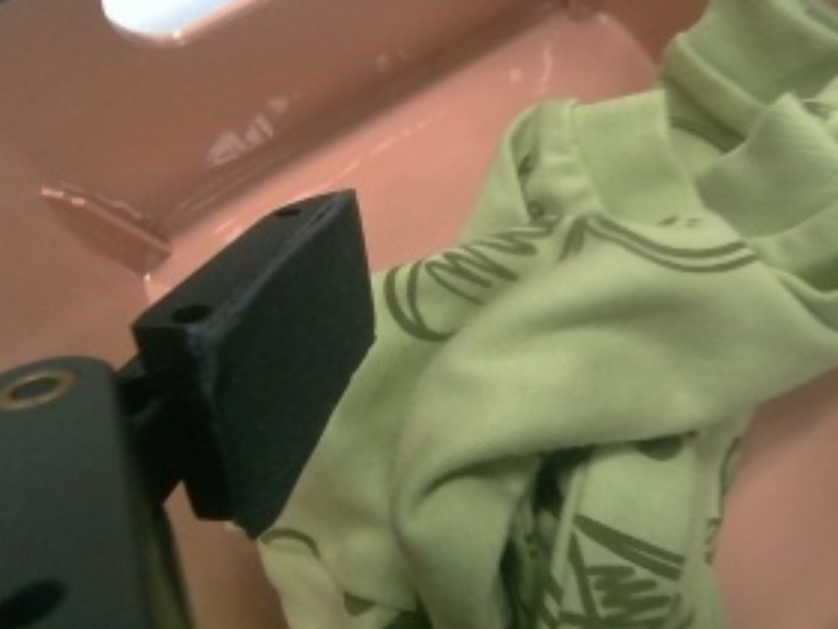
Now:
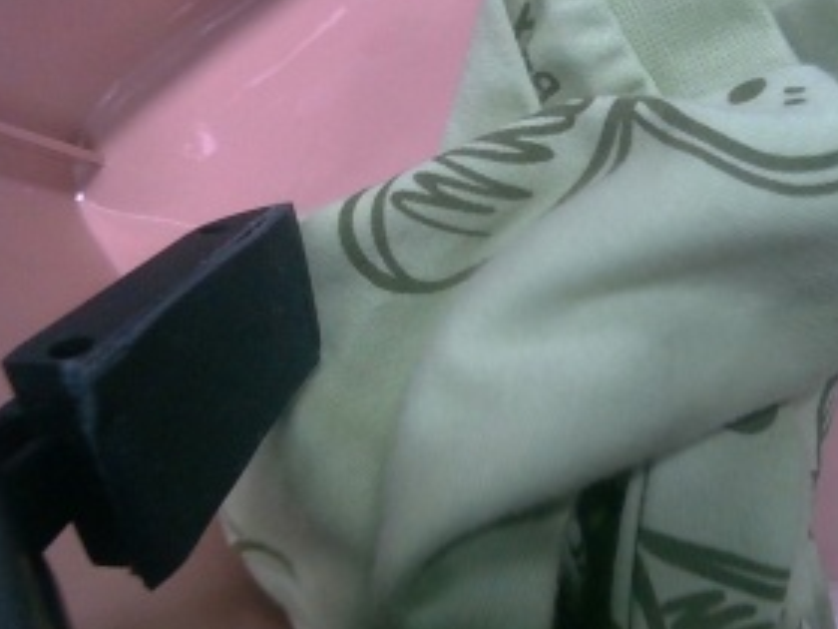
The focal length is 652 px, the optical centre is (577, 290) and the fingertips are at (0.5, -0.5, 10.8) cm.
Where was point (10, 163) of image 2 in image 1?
[105, 245]
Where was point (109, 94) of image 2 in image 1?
[184, 203]
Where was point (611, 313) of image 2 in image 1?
[559, 342]
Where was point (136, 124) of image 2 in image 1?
[200, 227]
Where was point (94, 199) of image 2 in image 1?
[157, 279]
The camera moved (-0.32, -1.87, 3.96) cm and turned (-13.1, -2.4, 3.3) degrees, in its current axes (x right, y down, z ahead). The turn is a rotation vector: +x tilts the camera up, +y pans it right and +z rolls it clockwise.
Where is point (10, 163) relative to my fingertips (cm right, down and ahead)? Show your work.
Match in image 1: (105, 245)
Lens distortion: small
Without the rotation = (105, 245) rotated by (13.1, 2.4, -3.3) degrees = (123, 121)
Shift in x = 123 − 10 = 113 px
Pixels from centre = 123 − 577 = -454 px
Depth = (focal length × move right − pixels from centre × move ahead) ÷ shift = (652 × (-0.32) − (-454) × 3.96) ÷ 113 = (-208.64 − (-1797.84)) ÷ 113 = 1589.2 ÷ 113 = 14.1 cm
Right of the camera = (x − centre x) × depth ÷ focal length = (10 − 577) × 14.1 ÷ 652 = -12.3 cm
Down from the camera = (y − centre y) × depth ÷ focal length = (163 − 290) × 14.1 ÷ 652 = -2.7 cm
Offset = (right, down, depth) − fingertips = (-12.3, -2.7, 14.1) − (0.5, -0.5, 10.8) = (-12.8, -2.2, 3.3) cm
Between the fingers? no
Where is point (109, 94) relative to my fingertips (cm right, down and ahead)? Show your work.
Match in image 1: (184, 203)
Lens distortion: small
Without the rotation = (184, 203) rotated by (13.1, 2.4, -3.3) degrees = (192, 71)
Shift in x = 192 − 109 = 83 px
Pixels from centre = 192 − 577 = -385 px
Depth = (focal length × move right − pixels from centre × move ahead) ÷ shift = (652 × (-0.32) − (-385) × 3.96) ÷ 83 = (-208.64 − (-1524.6)) ÷ 83 = 1315.96 ÷ 83 = 15.9 cm
Right of the camera ≈ -11.6 cm
Down from the camera ≈ -4.8 cm
Offset = (right, down, depth) − fingertips = (-11.6, -4.8, 15.9) − (0.5, -0.5, 10.8) = (-12.1, -4.3, 5.1) cm
Between the fingers? no
